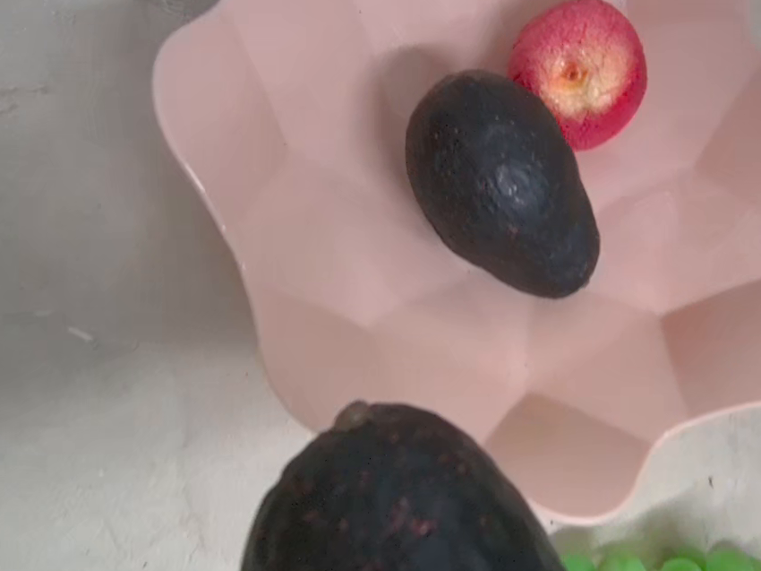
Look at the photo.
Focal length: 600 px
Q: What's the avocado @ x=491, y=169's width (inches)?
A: I'd put it at 2.3 inches.
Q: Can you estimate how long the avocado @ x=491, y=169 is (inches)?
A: It's 3.4 inches long.
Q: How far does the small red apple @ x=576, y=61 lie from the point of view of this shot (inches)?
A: It's roughly 9.3 inches from the lens.
